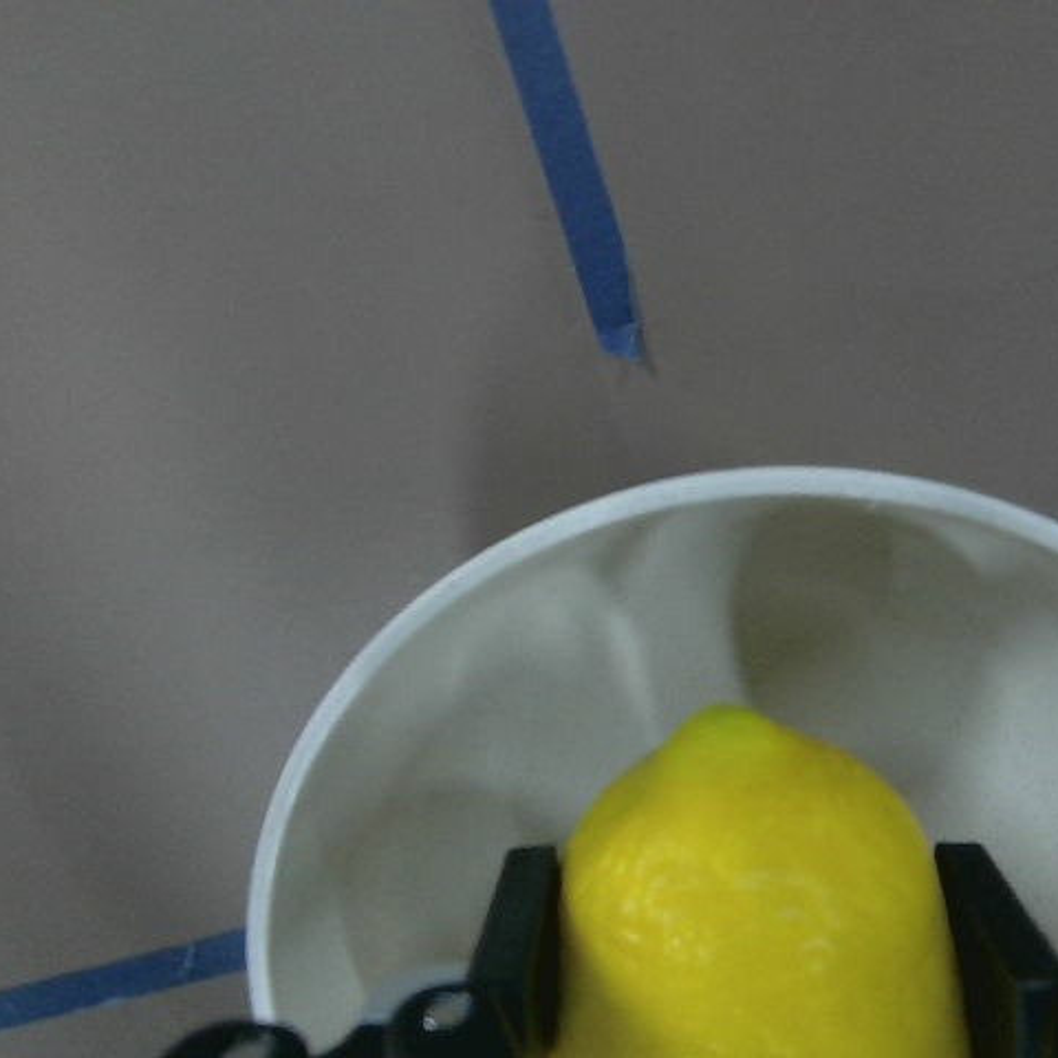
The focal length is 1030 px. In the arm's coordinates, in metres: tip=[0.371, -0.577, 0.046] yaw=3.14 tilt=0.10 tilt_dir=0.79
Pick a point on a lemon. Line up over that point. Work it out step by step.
Lemon: pixel (754, 913)
Where the gripper would land: (743, 765)
Offset right in the image ~ 0.001 m
Offset up in the image ~ 0.017 m, after correcting for the viewing angle (in raw pixels, the point is below the landing spot)
Image right, in the arm's axes = (cos(yaw), sin(yaw)) = (cos(3.14), sin(3.14)) = (-1.000, 0.002)
Image up, in the arm's axes = (-sin(yaw), cos(yaw)) = (-0.002, -1.000)
Move = offset right * image right + offset up * image up = 0.001 * (-1.000, 0.002) + 0.017 * (-0.002, -1.000) = (-0.001, -0.017) m
Goal = tip + move = (0.371, -0.577) + (-0.001, -0.017) = (0.370, -0.594) m
Distance to move = sqrt((-0.001)**2 + (-0.017)**2) = 0.017 m
Already lined up (within 0.02 m)? 0.017 < 0.02, so yes
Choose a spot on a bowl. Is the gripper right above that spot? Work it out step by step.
Bowl: pixel (1056, 715)
Where the gripper would land: (743, 765)
Offset right in the image ~ 0.060 m
Offset up in the image ~ 0.014 m
Image right, in the arm's axes = (cos(yaw), sin(yaw)) = (cos(3.14), sin(3.14)) = (-1.000, 0.002)
Image up, in the arm's axes = (-sin(yaw), cos(yaw)) = (-0.002, -1.000)
Move = offset right * image right + offset up * image up = 0.060 * (-1.000, 0.002) + 0.014 * (-0.002, -1.000) = (-0.060, -0.014) m
Goal = tip + move = (0.371, -0.577) + (-0.060, -0.014) = (0.311, -0.591) m
Distance to move = sqrt((-0.060)**2 + (-0.014)**2) = 0.062 m
Lined up (within 0.02 m)? 0.062 >= 0.02, so no
